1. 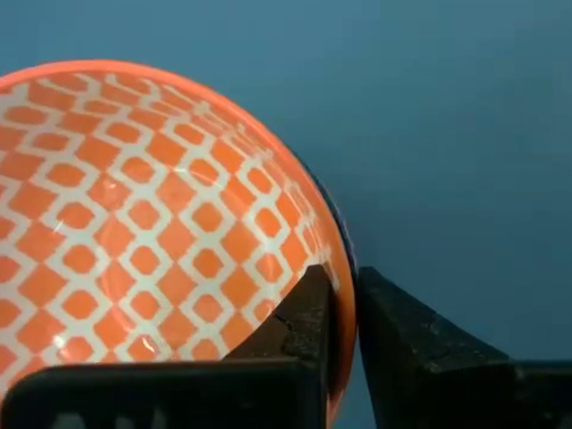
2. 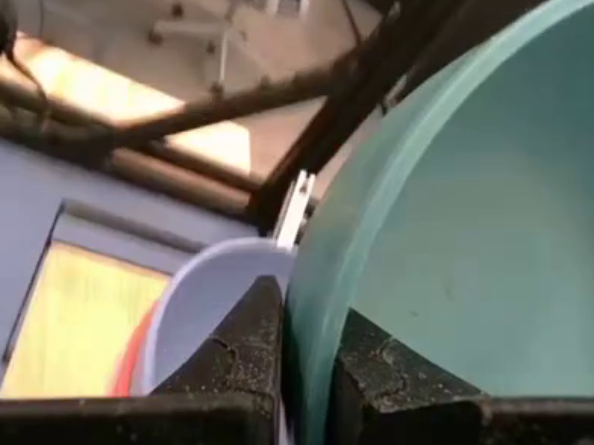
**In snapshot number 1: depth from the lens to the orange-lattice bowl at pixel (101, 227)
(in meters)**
About 0.142 metres from the camera.

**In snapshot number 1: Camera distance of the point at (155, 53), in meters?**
I'd estimate 0.206 metres.

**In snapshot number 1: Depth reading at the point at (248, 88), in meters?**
Looks like 0.196 metres.

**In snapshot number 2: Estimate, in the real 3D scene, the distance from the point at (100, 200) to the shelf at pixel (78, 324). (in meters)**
They're about 0.295 metres apart.

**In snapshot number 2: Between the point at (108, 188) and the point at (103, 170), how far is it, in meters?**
It's about 0.021 metres.

